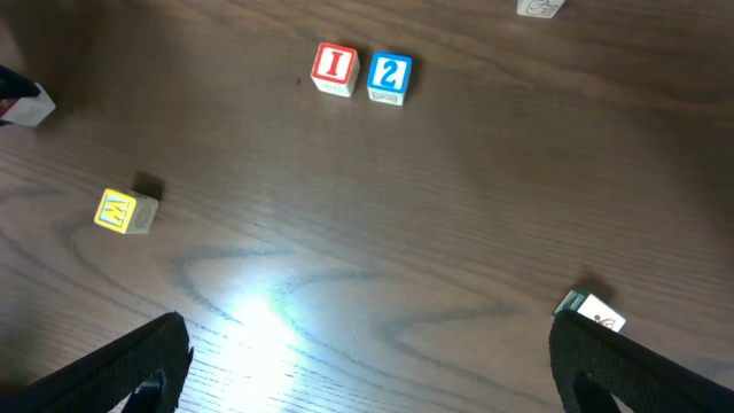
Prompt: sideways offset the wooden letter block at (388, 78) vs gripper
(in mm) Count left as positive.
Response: -17

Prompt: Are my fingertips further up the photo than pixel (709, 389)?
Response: yes

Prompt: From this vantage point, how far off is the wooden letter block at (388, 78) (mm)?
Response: 286

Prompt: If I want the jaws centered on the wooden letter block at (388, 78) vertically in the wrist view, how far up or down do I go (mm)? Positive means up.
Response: 41

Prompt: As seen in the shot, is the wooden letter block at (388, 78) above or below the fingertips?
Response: above

